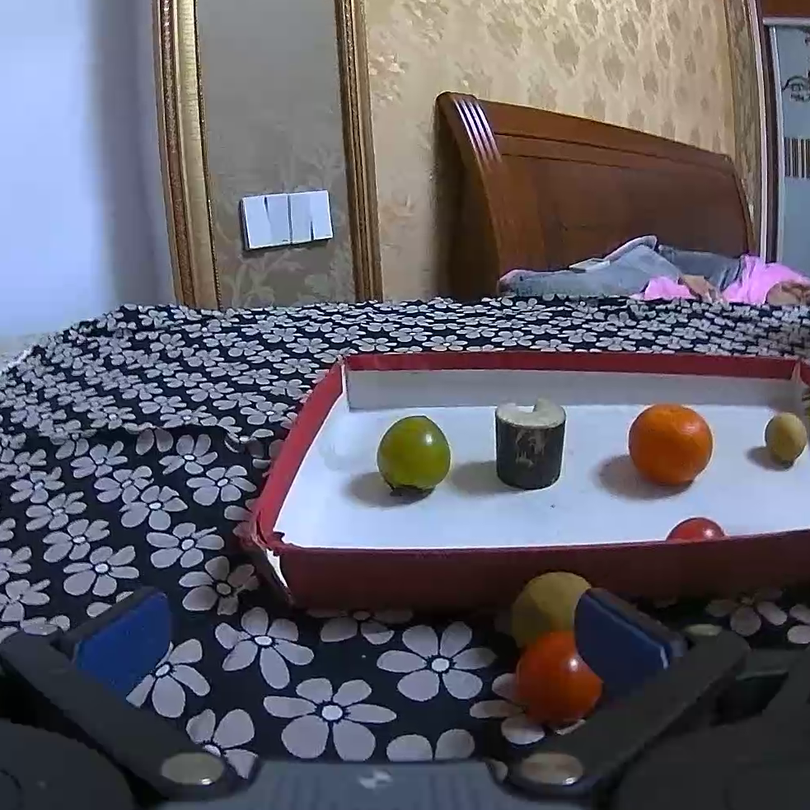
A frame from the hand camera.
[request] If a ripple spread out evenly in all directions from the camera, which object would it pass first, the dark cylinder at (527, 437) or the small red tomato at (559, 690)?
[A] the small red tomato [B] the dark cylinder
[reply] [A] the small red tomato
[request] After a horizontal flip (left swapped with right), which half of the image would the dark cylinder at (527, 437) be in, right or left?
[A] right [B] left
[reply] [B] left
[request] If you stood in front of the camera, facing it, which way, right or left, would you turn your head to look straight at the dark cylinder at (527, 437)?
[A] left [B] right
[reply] [A] left
